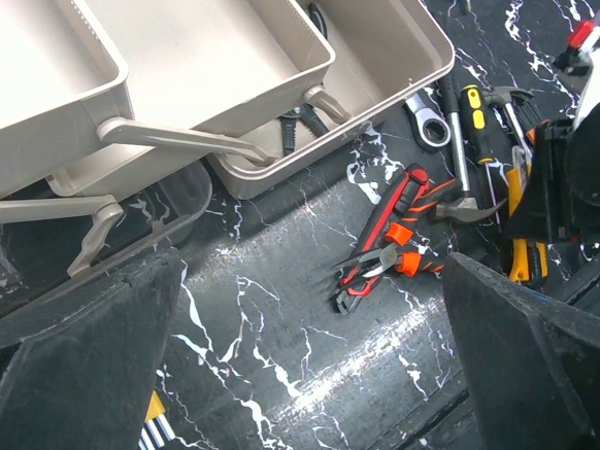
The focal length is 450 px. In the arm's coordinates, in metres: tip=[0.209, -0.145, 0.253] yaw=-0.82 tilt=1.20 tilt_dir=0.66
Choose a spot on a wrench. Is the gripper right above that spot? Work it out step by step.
Wrench: pixel (430, 131)
Where the gripper would land: (245, 313)
Offset right in the image ≈ 0.182 m
Offset up in the image ≈ 0.190 m
Image right, in the arm's axes = (cos(yaw), sin(yaw)) = (cos(-0.82), sin(-0.82)) = (0.682, -0.731)
Image up, in the arm's axes = (-sin(yaw), cos(yaw)) = (0.731, 0.682)
Move = offset right · image right + offset up · image up = 0.182 · (0.682, -0.731) + 0.190 · (0.731, 0.682) = (0.263, -0.003) m
Target = tip + move = (0.209, -0.145) + (0.263, -0.003) = (0.472, -0.148) m
Length of the move = √(0.263² + (-0.003)²) = 0.263 m
Lined up (within 0.02 m)? 0.263 ≥ 0.02, so no
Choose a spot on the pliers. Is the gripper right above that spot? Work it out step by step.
Pliers: pixel (394, 239)
Where the gripper would land: (245, 313)
Offset right in the image ≈ 0.122 m
Offset up in the image ≈ 0.063 m
Image right, in the arm's axes = (cos(yaw), sin(yaw)) = (cos(-0.82), sin(-0.82)) = (0.682, -0.731)
Image up, in the arm's axes = (-sin(yaw), cos(yaw)) = (0.731, 0.682)
Move = offset right · image right + offset up · image up = 0.122 · (0.682, -0.731) + 0.063 · (0.731, 0.682) = (0.129, -0.046) m
Target = tip + move = (0.209, -0.145) + (0.129, -0.046) = (0.338, -0.191) m
Length of the move = √(0.129² + (-0.046)²) = 0.137 m
Lined up (within 0.02 m)? 0.137 ≥ 0.02, so no
